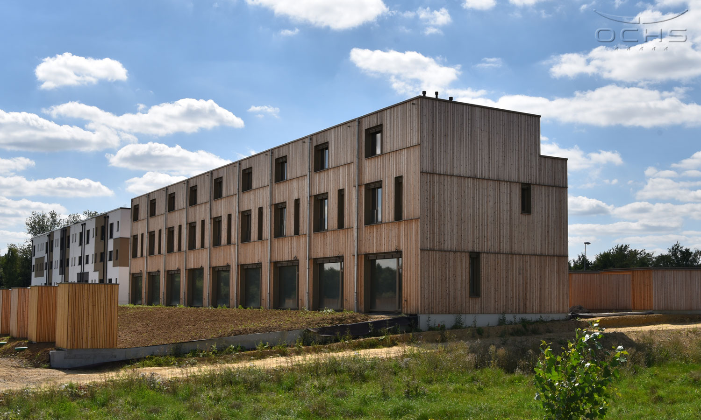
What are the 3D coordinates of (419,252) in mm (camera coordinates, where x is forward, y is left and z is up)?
(24516, -2643, -1628)

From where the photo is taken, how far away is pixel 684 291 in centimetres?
3142

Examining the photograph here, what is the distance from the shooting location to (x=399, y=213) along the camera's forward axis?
85.8 ft

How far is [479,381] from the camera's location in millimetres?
14609

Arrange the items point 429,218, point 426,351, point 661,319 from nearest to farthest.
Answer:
point 426,351
point 429,218
point 661,319

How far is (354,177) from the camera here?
28.5 metres

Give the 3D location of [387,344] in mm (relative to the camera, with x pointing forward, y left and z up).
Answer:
(22078, -1258, -4608)

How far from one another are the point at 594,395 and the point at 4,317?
28191 millimetres

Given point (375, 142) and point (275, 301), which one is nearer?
point (375, 142)

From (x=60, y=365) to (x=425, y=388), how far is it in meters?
11.3

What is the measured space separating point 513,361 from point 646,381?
3240mm

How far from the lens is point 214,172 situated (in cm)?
4188

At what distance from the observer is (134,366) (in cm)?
1823

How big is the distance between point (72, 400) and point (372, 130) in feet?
58.7

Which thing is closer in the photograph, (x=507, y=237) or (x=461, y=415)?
(x=461, y=415)

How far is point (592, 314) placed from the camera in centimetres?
2916

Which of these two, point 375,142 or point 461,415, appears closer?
point 461,415

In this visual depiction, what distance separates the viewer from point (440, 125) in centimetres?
2562

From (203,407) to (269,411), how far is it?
125 centimetres

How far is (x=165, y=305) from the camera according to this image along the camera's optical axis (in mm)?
46500

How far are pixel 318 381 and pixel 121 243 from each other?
47635 mm

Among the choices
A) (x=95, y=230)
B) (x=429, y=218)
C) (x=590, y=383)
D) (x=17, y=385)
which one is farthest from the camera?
(x=95, y=230)

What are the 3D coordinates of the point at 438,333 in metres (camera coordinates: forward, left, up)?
(23.12, -3.15, -4.46)
